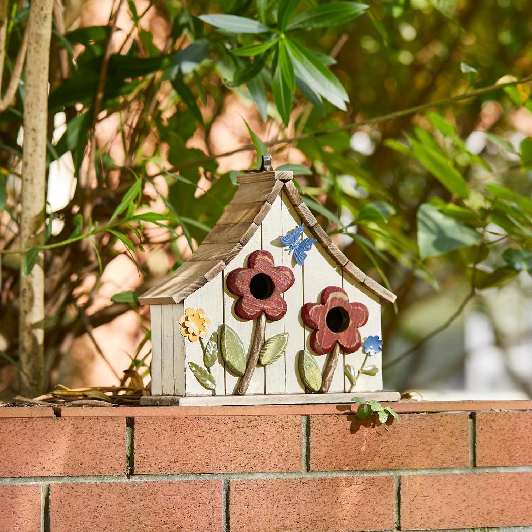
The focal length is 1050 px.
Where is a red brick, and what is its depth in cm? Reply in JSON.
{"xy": [217, 444], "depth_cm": 111.2}
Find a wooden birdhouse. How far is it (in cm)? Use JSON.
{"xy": [267, 309], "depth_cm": 112.1}
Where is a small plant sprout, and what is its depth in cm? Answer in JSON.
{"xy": [374, 409], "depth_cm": 113.6}
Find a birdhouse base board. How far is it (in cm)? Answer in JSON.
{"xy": [268, 398], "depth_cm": 111.7}
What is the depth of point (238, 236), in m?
1.128
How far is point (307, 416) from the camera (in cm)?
114.2
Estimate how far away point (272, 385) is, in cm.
112.8
